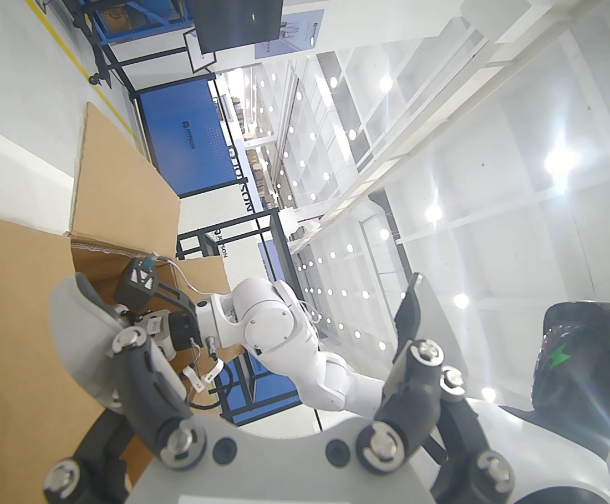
* **pixel (457, 52)/pixel (412, 243) farther from lens:** pixel (412, 243)
* **pixel (474, 135) ↔ pixel (457, 52) distance:** 1.34 meters
* **depth to pixel (174, 132):** 3.29 meters
* **pixel (274, 147) observed depth:** 5.69 meters
* **pixel (474, 135) observed depth:** 4.57 meters
* **closer: pixel (357, 283) or pixel (17, 241):** pixel (17, 241)
